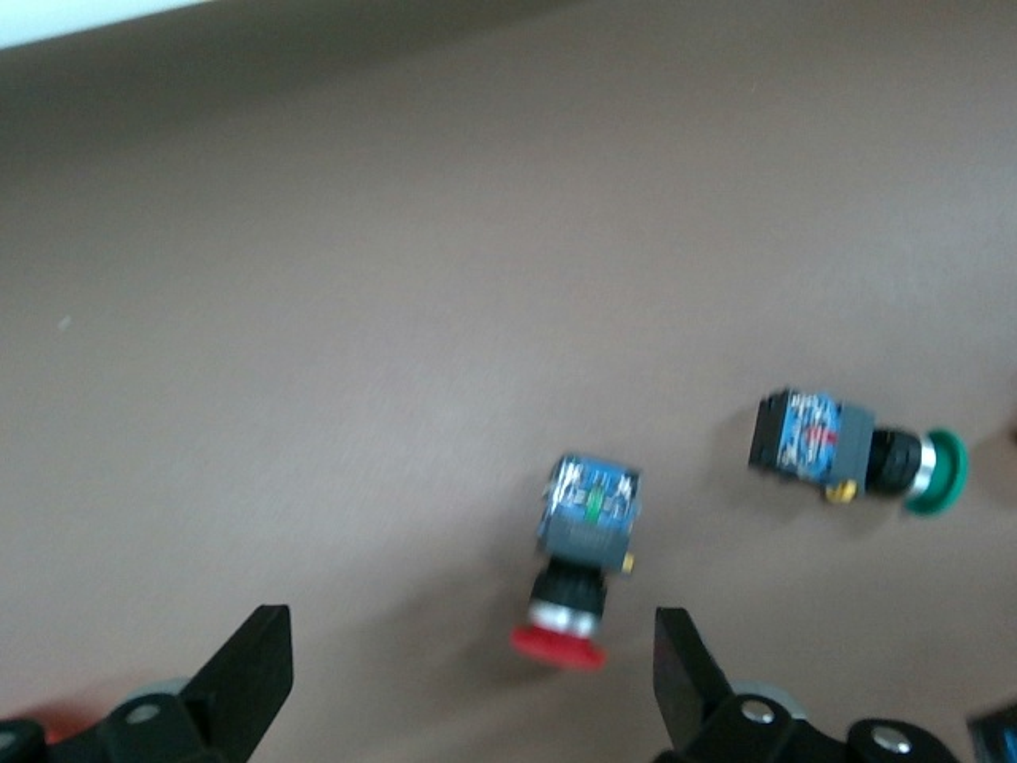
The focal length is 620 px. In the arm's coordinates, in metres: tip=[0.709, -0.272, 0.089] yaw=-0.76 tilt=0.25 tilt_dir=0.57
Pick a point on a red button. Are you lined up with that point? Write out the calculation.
Red button: pixel (579, 557)
Where the gripper would land: (476, 569)
Offset right in the image ≈ 0.041 m
Offset up in the image ≈ 0.008 m
Image right, in the arm's axes = (cos(yaw), sin(yaw)) = (cos(-0.76), sin(-0.76)) = (0.725, -0.689)
Image up, in the arm's axes = (-sin(yaw), cos(yaw)) = (0.689, 0.725)
Move = offset right × image right + offset up × image up = 0.041 × (0.725, -0.689) + 0.008 × (0.689, 0.725) = (0.035, -0.022) m
New position = tip + move = (0.709, -0.272) + (0.035, -0.022) = (0.744, -0.294) m
Length of the move = √(0.035² + (-0.022)²) = 0.041 m
Lined up (within 0.02 m)? 0.041 ≥ 0.02, so no
